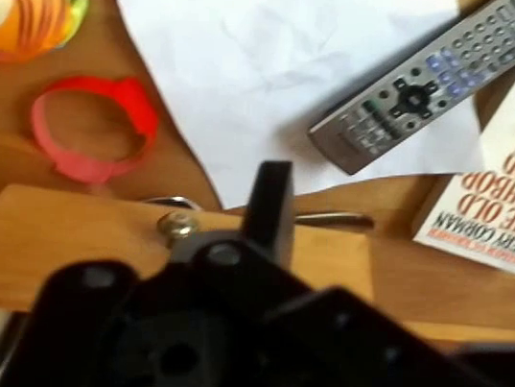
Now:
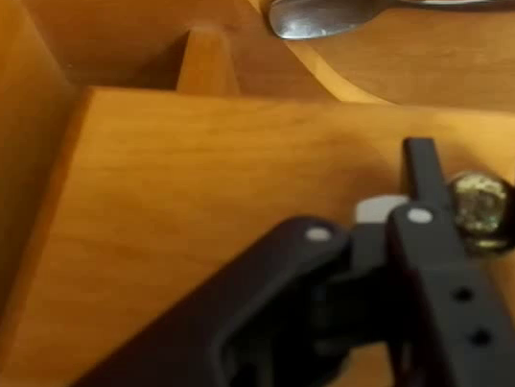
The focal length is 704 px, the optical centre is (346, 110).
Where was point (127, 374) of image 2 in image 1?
on the gripper
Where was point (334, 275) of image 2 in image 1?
on the gripper
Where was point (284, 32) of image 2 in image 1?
hidden
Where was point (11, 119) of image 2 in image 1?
out of view
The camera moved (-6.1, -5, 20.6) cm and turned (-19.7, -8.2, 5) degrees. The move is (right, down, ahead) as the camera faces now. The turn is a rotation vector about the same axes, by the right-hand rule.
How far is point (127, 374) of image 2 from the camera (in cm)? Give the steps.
Same point in image 1: it moves with the camera, so can't triangulate
Depth by eye: about 8.8 cm
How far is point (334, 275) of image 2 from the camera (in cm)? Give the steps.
Same point in image 1: it moves with the camera, so can't triangulate
Depth by eye: about 11.6 cm
